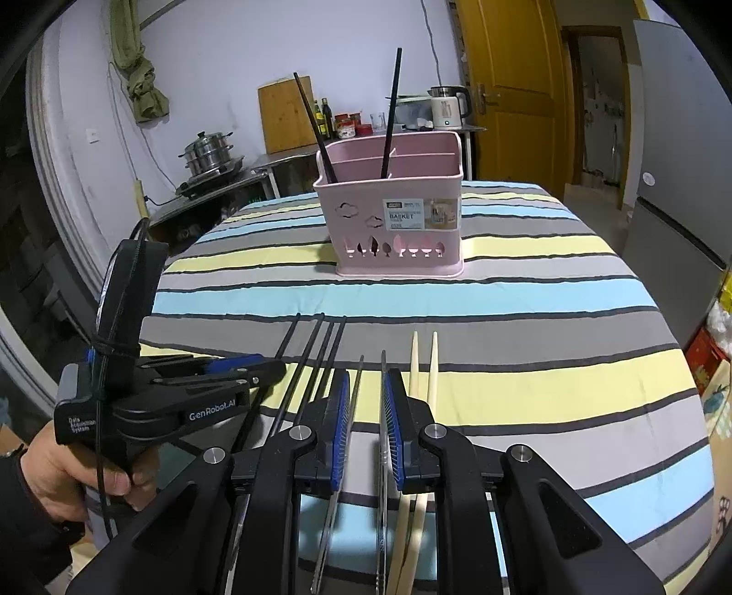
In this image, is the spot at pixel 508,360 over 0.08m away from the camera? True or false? True
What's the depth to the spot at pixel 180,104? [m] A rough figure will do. 1.07m
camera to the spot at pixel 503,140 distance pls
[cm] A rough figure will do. 129cm
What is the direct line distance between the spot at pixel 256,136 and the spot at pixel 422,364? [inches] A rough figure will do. 67in
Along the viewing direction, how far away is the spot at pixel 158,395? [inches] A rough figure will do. 4in
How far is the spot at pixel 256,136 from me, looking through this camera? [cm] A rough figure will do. 135cm
